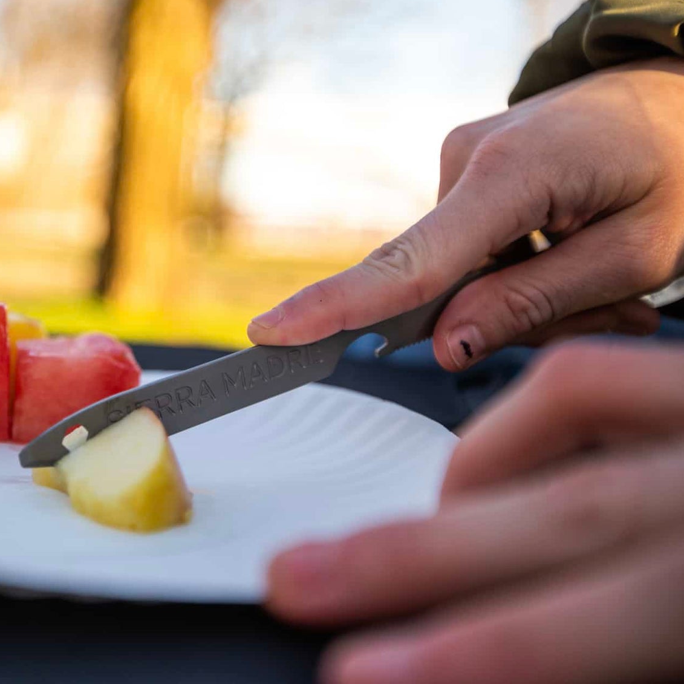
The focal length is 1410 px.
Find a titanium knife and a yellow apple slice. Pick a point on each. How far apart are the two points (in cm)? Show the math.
Titanium knife: pixel (239, 379), depth ≈ 39.7 cm
Yellow apple slice: pixel (124, 476), depth ≈ 33.3 cm
Difference across the image ≈ 3.6 cm
Depth difference = 39.7 − 33.3 = 6.4 cm
Straight-line distance = √(difference across the image² + depth difference²) = √(3.6² + 6.4²) = 7.3 cm
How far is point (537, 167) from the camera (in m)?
0.45
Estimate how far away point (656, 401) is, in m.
0.25
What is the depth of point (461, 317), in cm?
45.0
